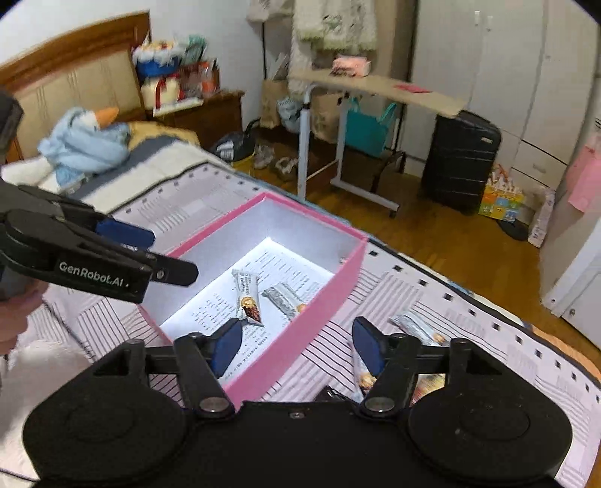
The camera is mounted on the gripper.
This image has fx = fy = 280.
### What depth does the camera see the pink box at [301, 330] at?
The pink box at [301, 330] sits about 13 inches away.

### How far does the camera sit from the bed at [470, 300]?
I'd estimate 18 inches.

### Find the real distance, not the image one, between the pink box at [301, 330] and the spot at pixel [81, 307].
It comes to 16 inches.

